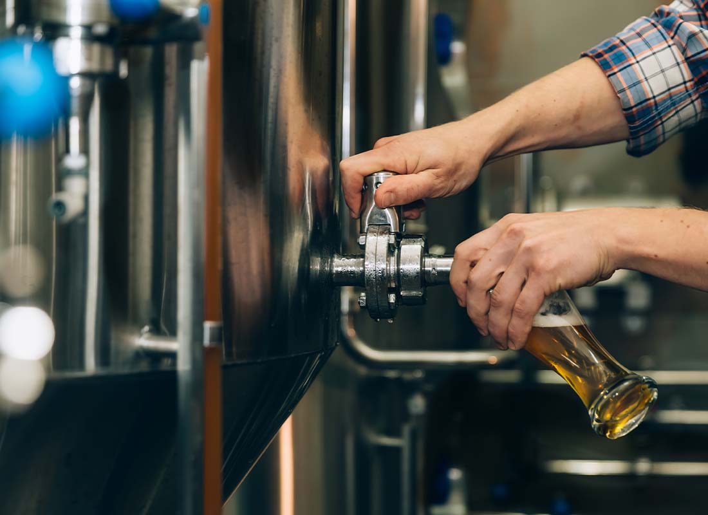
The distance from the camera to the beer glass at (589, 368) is 80.9 cm.
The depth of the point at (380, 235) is 83.6 cm.
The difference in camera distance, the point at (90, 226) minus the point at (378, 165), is -19.3 cm.
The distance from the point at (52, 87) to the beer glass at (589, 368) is 40.1 cm.
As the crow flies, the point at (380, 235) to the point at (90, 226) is 22.9 cm.
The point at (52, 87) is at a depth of 68.0 cm.
